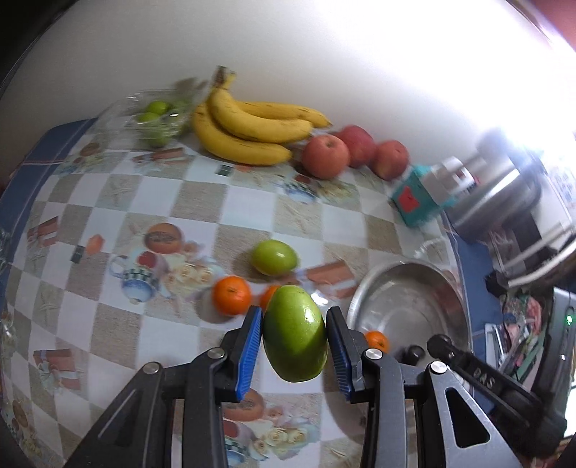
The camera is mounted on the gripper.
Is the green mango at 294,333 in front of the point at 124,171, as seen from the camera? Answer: Yes
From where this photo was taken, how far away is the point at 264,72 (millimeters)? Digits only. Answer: 294
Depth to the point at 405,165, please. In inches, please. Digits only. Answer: 13.8
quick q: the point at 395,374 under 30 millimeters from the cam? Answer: No
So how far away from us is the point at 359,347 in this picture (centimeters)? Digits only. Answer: 8.1
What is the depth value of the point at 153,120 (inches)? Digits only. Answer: 9.7
